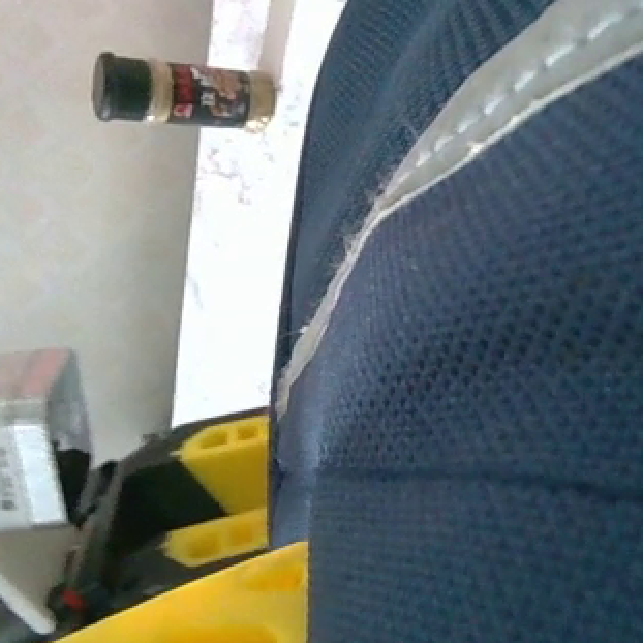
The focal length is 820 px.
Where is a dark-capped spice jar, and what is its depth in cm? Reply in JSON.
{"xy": [137, 89], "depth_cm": 47.7}
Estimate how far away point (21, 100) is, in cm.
63.3
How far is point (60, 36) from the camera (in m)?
0.64
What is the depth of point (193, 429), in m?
0.30
